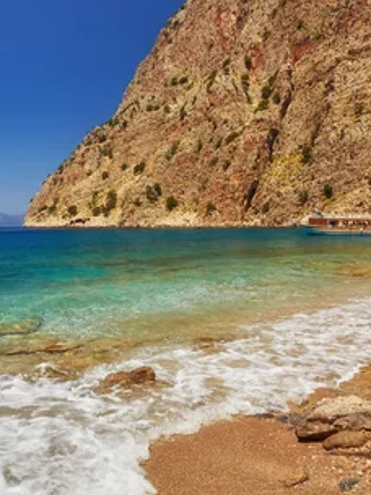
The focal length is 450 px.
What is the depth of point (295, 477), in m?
5.832
